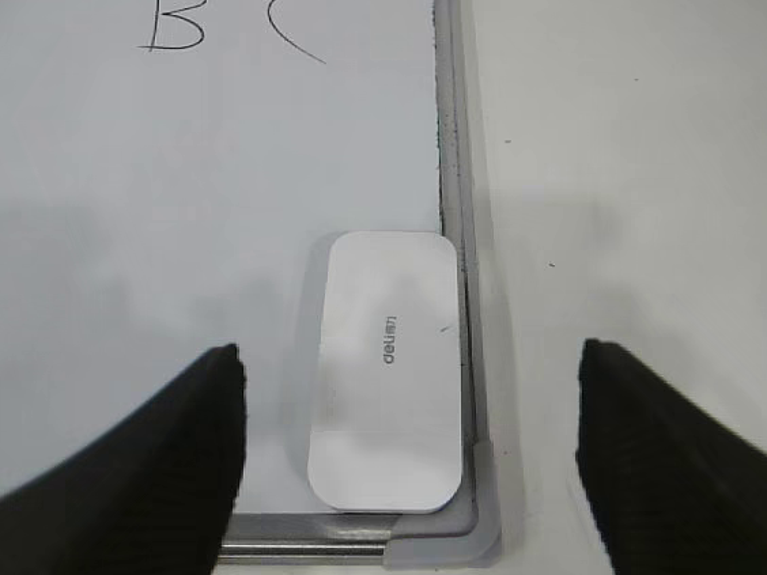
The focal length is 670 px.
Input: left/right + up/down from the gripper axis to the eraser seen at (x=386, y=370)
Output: Move 0.8 centimetres to the left and 9.2 centimetres down.
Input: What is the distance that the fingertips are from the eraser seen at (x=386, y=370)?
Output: It measures 16.5 centimetres.
